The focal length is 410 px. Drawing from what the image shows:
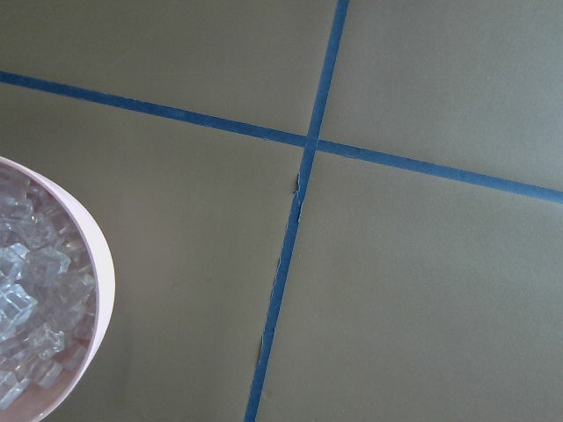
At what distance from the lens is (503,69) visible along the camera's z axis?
360 millimetres

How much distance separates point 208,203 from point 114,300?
0.123m

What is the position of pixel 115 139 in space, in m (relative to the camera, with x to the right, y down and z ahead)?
(-0.150, -0.063, 0.367)

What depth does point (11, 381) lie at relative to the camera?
1.020 ft

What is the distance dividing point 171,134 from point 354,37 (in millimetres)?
185

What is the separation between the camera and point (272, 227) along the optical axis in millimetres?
366

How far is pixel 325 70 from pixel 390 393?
0.296 meters

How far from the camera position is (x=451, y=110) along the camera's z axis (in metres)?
0.362

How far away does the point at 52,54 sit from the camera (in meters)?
0.366

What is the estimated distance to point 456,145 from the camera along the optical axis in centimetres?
36.2

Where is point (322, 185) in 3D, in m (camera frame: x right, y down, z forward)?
(0.036, -0.022, 0.365)

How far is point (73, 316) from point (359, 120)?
11.25 inches

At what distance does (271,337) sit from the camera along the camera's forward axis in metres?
0.368

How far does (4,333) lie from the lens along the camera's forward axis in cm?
30.9

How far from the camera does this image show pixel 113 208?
1.206 feet

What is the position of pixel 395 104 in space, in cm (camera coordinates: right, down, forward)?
(10.0, -9.4, 36.2)

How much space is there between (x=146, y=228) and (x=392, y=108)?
24.6 cm

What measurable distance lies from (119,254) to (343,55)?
269mm
